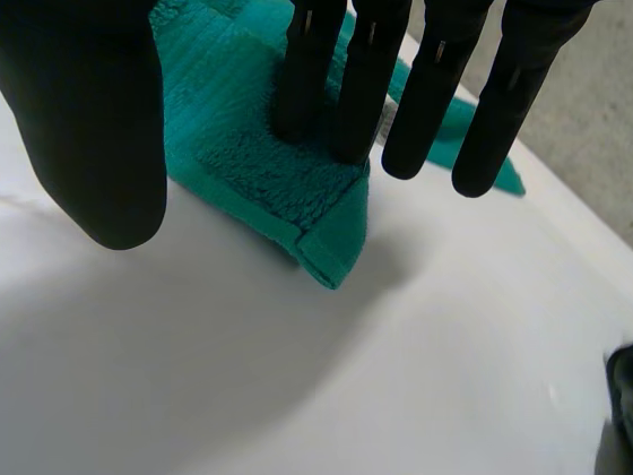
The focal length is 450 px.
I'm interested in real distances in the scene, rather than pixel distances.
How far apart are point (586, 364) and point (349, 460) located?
0.552ft

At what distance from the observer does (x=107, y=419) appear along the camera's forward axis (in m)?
0.094

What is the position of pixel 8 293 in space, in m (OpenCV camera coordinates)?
(-0.069, 0.013, 0.098)

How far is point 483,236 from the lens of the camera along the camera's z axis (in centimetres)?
25.8

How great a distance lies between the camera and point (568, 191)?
0.487m

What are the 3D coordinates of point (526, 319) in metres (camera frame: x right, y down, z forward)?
(0.105, 0.041, 0.224)

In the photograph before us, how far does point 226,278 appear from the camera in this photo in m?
0.133

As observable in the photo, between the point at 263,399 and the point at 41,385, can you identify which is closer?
the point at 41,385

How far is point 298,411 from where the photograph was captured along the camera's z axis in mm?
121

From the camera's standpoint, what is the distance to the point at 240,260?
140 millimetres

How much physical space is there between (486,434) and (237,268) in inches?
4.15

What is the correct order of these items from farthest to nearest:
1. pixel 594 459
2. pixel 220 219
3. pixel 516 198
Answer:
pixel 516 198 > pixel 594 459 > pixel 220 219

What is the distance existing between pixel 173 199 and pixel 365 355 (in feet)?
0.262

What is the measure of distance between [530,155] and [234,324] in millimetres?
479

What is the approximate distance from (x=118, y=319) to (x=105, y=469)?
0.034 m

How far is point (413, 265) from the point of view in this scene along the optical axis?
19.8cm

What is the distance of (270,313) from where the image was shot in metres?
0.135

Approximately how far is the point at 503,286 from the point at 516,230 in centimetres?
8.3

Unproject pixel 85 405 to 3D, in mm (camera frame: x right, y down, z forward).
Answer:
(-49, 35, 93)

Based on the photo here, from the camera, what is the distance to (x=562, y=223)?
1.269 ft

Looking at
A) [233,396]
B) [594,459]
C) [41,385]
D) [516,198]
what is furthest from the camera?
[516,198]

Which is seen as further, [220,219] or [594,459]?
[594,459]

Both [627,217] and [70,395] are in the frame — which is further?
[627,217]
